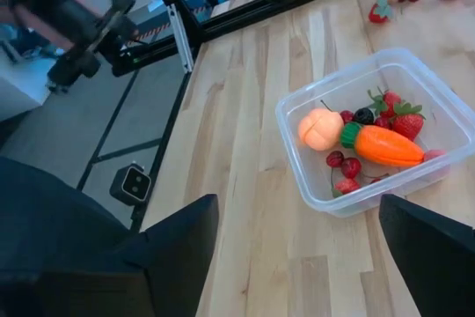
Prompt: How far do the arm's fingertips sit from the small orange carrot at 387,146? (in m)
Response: 0.216

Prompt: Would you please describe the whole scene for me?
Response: A clear plastic container holding what look like toy fruits and vegetables, including a carrot, strawberries and smaller red and dark berries, sits on a light wooden tabletop. Dark gripper fingers reach in from the bottom of the view. To the left, past the table's edge, there is a grey floor with dark frame bars and some blurry black equipment.

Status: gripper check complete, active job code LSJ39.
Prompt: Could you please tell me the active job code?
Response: The active job code is LSJ39.

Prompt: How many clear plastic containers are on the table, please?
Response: One container

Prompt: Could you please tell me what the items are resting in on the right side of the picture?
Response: A clear plastic container

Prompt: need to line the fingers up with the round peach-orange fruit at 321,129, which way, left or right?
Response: right

